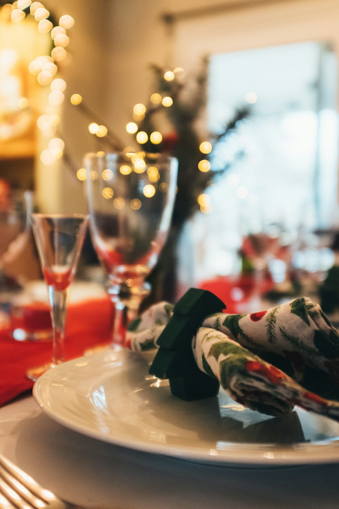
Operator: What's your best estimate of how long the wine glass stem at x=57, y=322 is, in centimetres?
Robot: 5.7 cm
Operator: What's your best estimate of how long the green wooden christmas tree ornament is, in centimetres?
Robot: 7.0 cm
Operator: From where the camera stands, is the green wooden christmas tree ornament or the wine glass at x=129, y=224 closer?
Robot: the green wooden christmas tree ornament
